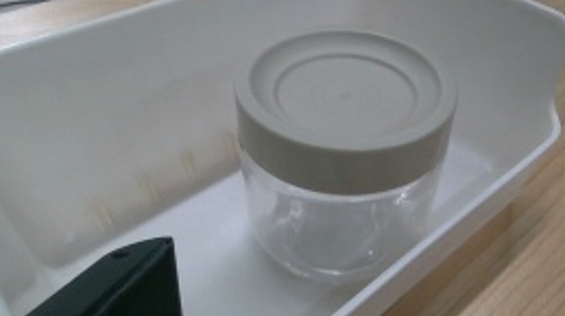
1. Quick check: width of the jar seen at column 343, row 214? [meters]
My estimate is 0.071 m.
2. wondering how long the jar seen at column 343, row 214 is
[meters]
0.102 m or so.
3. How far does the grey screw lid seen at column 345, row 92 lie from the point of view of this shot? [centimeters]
It's 17.1 cm away.
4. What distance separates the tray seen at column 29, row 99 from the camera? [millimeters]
Roughly 178 mm.
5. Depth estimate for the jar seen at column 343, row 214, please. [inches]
It's about 6.4 in away.
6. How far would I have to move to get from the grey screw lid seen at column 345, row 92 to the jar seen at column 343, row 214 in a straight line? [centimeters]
approx 4.5 cm
